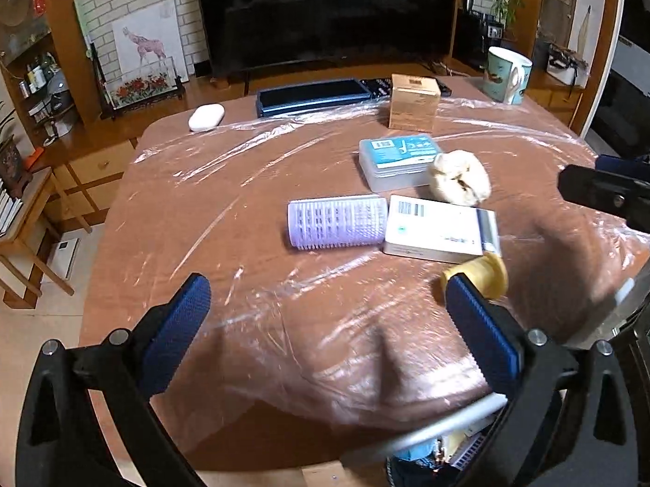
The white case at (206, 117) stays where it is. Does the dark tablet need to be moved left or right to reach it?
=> left
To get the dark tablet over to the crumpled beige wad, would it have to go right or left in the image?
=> right
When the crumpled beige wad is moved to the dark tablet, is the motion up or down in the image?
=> up
